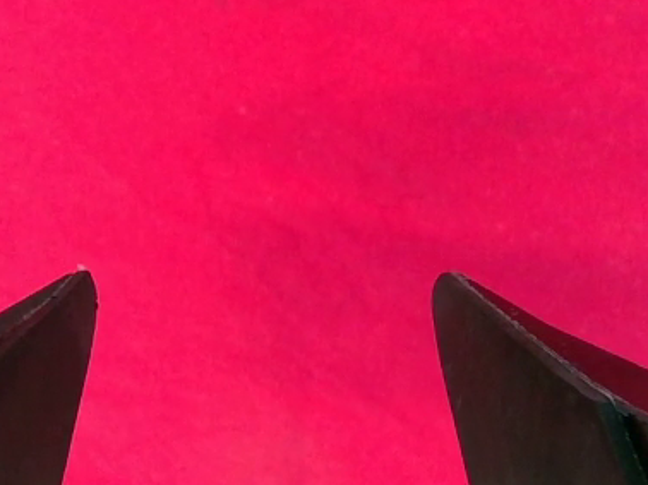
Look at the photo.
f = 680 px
Operator: Give the along-axis distance from the fingertip plane to the red cloth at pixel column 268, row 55. Give it in cm. Tell me briefly.
Robot: 13.7 centimeters more.
